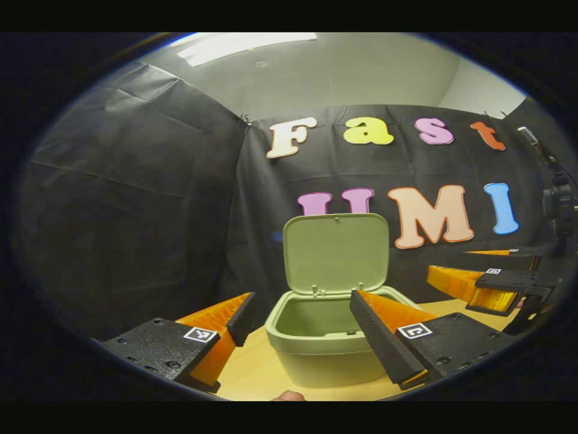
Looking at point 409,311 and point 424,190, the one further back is point 424,190.
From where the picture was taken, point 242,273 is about 90.0 centimeters away.
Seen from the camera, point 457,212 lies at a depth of 52.5 centimeters.
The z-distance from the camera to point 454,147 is 55.9 centimeters.
